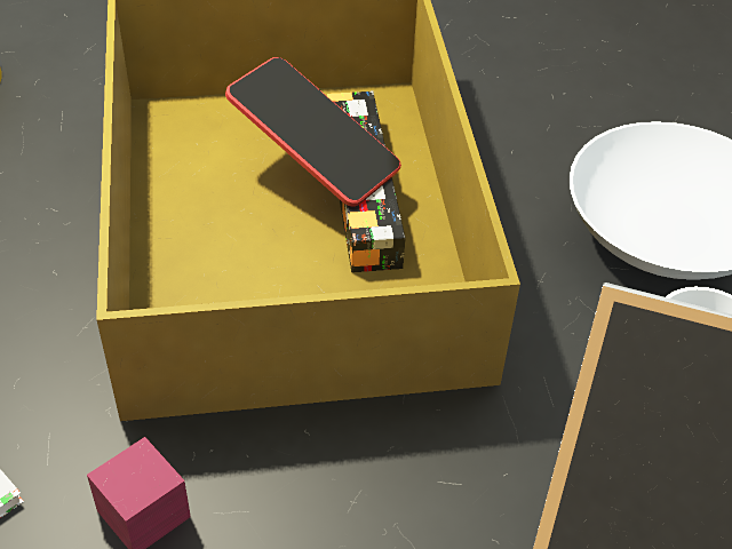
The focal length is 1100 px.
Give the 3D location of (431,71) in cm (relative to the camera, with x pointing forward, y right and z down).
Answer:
(102.4, 6.1, -19.0)

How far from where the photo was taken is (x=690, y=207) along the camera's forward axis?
1.022m

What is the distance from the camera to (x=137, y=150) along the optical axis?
105.5 centimetres

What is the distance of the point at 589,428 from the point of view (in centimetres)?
71.3

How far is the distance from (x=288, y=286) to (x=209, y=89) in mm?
277

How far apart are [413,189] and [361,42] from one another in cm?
17.2

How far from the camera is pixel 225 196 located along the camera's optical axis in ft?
3.330

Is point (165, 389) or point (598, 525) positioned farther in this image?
point (165, 389)

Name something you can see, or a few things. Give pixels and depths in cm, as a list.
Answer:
- cube (140,495): 74.6 cm
- bowl (679,200): 102.7 cm
- phone (313,130): 97.4 cm

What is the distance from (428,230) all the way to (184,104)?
295mm

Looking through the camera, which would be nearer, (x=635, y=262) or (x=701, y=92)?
(x=635, y=262)

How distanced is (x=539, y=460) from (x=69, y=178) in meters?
0.510

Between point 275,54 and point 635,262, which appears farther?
point 275,54

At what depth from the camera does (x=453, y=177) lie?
37.96 inches

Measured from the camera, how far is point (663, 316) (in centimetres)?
68.8

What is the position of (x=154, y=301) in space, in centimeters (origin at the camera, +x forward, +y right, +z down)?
(92.5, -17.8, 2.3)

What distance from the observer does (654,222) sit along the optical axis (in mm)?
1007

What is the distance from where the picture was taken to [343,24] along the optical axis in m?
1.076
